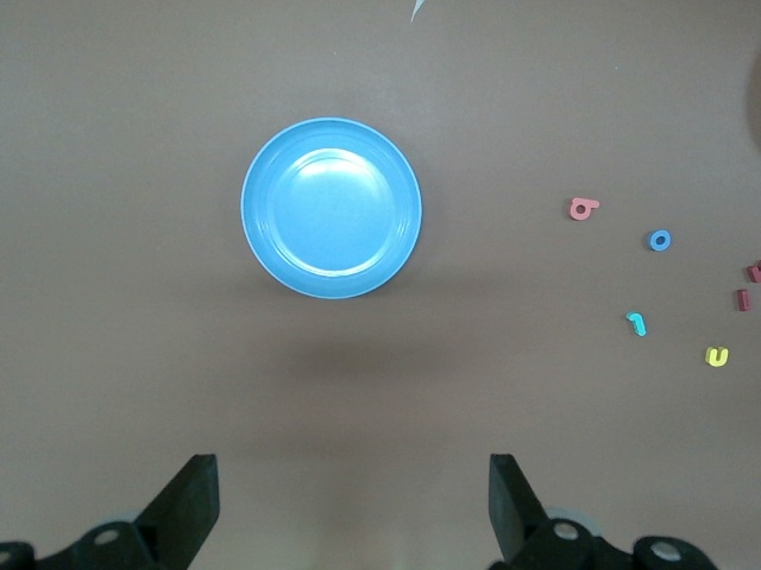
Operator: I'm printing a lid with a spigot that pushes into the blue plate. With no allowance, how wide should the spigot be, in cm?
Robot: 18.4
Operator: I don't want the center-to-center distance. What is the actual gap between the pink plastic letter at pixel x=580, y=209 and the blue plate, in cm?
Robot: 17.4
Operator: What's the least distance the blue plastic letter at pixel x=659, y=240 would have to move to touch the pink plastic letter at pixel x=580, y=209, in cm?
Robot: 7.7
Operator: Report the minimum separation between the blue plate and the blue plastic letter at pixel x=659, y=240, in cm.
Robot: 27.6
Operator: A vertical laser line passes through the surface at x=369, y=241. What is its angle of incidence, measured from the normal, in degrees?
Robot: 3
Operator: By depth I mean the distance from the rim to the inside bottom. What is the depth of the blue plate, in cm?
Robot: 1.7
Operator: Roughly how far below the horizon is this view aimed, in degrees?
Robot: 78
